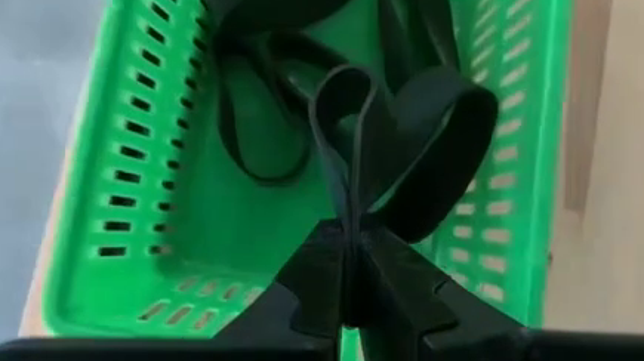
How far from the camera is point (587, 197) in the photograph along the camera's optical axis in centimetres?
16.0

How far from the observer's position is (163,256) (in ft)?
0.499

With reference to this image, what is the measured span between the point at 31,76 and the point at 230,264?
46.79 inches

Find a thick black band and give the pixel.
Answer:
(412, 142)

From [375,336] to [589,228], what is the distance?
0.110 meters

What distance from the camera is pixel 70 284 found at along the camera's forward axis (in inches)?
4.57

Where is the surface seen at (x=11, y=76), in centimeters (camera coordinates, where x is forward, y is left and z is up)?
(111.1, 75.0, 25.1)

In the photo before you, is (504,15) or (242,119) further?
(242,119)

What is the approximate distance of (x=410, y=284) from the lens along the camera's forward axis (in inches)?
2.92

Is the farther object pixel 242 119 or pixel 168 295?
pixel 242 119

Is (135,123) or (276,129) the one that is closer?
(135,123)

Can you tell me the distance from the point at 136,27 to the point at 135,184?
44 millimetres

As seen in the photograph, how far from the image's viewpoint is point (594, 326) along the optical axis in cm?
15.6

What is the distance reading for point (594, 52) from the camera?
0.538 feet

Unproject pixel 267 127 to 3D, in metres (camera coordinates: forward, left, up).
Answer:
(0.165, 0.019, 0.018)

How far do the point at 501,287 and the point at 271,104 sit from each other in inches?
3.67

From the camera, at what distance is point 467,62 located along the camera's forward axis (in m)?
0.162

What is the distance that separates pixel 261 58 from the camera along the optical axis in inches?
5.97
